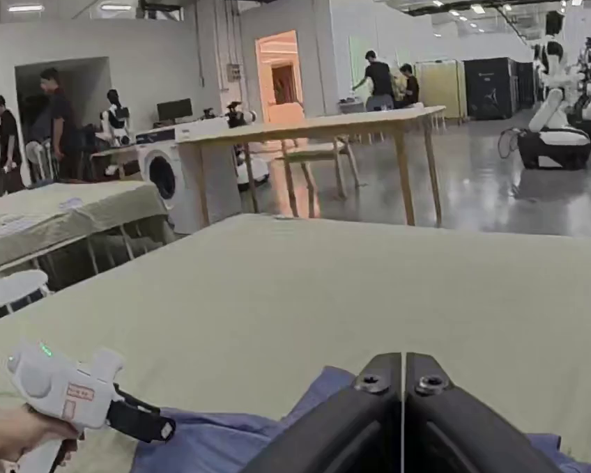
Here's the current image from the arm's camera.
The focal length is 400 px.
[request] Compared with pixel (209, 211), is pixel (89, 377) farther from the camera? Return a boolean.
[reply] False
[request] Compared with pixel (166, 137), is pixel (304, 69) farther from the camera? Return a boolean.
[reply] True
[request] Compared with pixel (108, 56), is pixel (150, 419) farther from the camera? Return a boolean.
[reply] False
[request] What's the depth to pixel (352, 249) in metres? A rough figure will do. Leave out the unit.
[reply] 1.1
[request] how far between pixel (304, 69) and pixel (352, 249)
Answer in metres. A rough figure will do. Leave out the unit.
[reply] 7.0
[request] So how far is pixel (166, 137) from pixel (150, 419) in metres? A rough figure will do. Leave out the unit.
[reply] 2.7
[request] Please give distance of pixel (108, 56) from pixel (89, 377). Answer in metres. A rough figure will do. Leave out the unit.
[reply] 7.7
